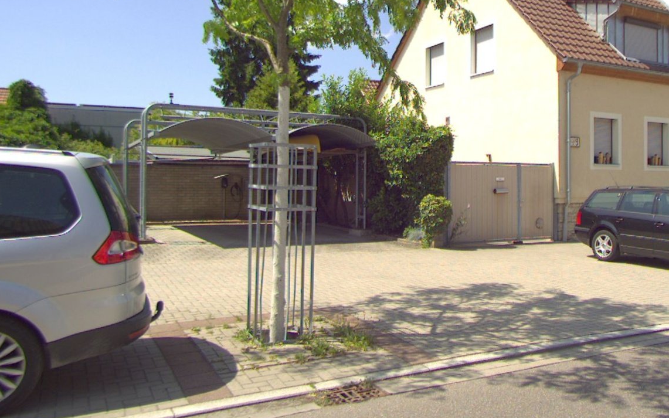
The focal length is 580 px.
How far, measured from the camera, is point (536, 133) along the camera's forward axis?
51.9ft

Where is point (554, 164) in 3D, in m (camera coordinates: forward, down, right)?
(15.27, -1.17, 6.05)

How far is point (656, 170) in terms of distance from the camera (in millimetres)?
17005

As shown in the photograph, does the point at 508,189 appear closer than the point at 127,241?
No

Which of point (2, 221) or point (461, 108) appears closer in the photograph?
point (2, 221)

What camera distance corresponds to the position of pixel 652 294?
7725mm

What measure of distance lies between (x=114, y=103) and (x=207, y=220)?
101 feet

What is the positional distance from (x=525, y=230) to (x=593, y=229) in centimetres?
355

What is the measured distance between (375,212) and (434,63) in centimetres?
787

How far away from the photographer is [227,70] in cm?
4456

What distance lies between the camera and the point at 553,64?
49.6 ft

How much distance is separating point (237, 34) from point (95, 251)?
2800mm

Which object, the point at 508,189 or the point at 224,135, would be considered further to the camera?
the point at 224,135

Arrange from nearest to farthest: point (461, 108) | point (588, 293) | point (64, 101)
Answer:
point (588, 293)
point (461, 108)
point (64, 101)

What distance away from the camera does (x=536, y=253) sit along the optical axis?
39.3ft

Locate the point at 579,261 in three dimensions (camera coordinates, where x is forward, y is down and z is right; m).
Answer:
(10.85, 0.98, 4.77)

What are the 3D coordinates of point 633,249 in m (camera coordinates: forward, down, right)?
(10.66, 0.76, 5.78)

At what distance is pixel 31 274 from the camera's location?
4029 mm

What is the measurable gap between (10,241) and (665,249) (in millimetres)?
10117

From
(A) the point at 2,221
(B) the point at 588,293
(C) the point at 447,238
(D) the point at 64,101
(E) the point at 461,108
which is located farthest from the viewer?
(D) the point at 64,101

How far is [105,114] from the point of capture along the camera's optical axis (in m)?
45.5

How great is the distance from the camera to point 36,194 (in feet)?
13.8

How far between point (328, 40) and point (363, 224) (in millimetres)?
10966
